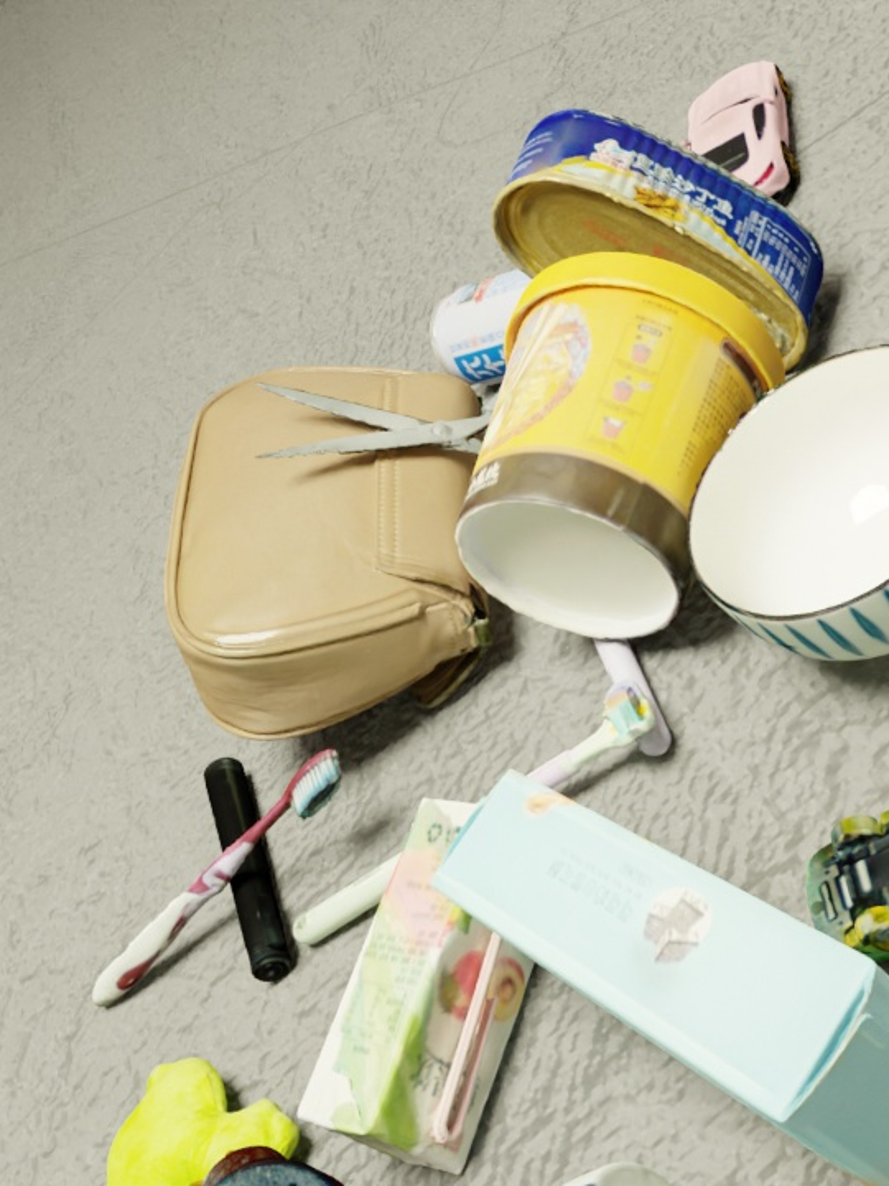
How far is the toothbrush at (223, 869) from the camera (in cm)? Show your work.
Edges: (338, 759), (96, 1005)
Actual size across the view ≈ 15.1 cm
Apparent size = √((338 − 96)² + (1005 − 759)²) = 345 px
Focal length ≈ 1510 px
Distance from the camera = focal length × actual size ÷ apparent size = 1510 × 15.1 ÷ 345 = 66.1 cm
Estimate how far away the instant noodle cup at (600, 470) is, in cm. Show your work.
Edges: (682, 266), (522, 616)
Actual size across the view ≈ 15.4 cm
Apparent size = √((682 − 522)² + (616 − 266)²) = 385 px
Distance from the camera = focal length × actual size ÷ apparent size = 1510 × 15.4 ÷ 385 = 60.4 cm
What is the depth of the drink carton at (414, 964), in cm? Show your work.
Edges: (471, 803), (341, 1134)
Actual size across the view ≈ 12.8 cm
Apparent size = √((471 − 341)² + (1134 − 803)²) = 356 px
Distance from the camera = focal length × actual size ÷ apparent size = 1510 × 12.8 ÷ 356 = 54.3 cm
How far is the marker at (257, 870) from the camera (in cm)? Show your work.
Edges: (222, 758), (279, 982)
Actual size across the view ≈ 10.4 cm
Apparent size = √((279 − 222)² + (982 − 758)²) = 231 px
Distance from the camera = focal length × actual size ÷ apparent size = 1510 × 10.4 ÷ 231 = 68.0 cm
